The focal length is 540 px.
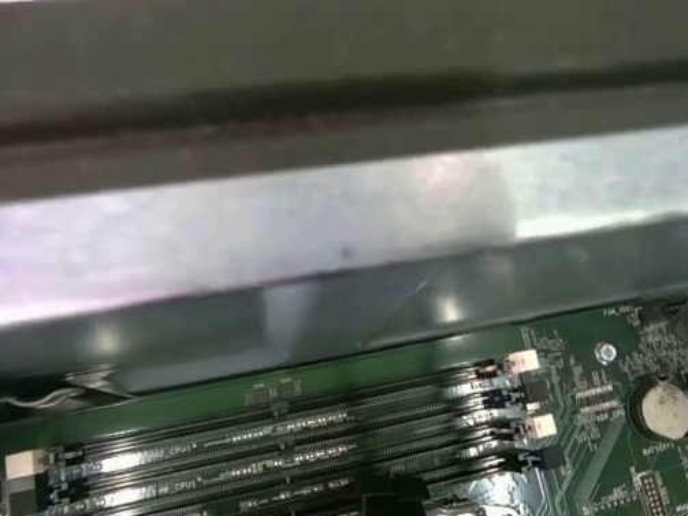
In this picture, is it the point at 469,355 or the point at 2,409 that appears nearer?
the point at 2,409

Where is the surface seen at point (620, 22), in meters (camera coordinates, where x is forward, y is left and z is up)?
(0.038, -0.019, 0.016)

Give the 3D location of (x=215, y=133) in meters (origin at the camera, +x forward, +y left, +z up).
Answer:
(0.032, 0.008, 0.007)

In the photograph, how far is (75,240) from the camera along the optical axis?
0.100 feet

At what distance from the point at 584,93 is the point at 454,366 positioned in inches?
6.07

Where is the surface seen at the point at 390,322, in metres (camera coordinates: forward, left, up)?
(0.142, -0.012, -0.017)

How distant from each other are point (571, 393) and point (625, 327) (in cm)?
3.4

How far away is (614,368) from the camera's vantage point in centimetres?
19.3

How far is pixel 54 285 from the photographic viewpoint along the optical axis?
1.18 inches

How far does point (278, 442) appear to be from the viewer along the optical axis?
0.17 metres

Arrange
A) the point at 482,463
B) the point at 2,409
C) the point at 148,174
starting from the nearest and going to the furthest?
1. the point at 148,174
2. the point at 2,409
3. the point at 482,463

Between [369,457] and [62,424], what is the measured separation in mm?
96

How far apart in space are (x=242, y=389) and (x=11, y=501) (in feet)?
0.22

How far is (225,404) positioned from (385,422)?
2.05 inches

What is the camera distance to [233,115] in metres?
0.03

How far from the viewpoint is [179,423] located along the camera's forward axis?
16.8cm

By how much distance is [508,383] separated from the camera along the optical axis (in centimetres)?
17.3

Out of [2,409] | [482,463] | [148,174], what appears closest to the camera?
[148,174]

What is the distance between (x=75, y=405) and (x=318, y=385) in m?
0.07

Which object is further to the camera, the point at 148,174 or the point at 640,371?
the point at 640,371

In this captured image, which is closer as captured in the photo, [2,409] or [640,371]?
[2,409]

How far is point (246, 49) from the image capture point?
3.3 centimetres

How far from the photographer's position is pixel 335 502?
0.543 ft
